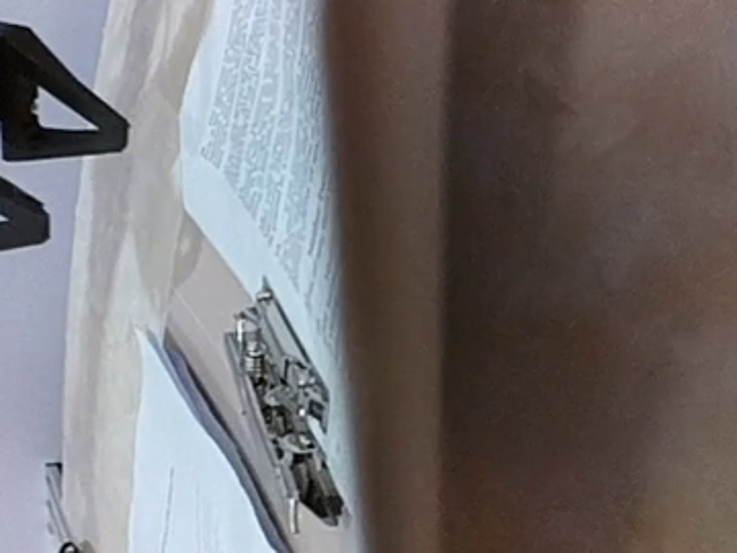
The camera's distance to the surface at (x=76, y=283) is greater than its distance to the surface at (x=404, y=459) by 34.2 centimetres.
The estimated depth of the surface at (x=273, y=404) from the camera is 23.3 centimetres.
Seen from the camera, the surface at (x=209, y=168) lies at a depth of 28.8 centimetres.
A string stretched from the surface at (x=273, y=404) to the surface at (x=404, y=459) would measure 7.3 centimetres.
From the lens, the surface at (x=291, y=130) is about 22.8 centimetres away.
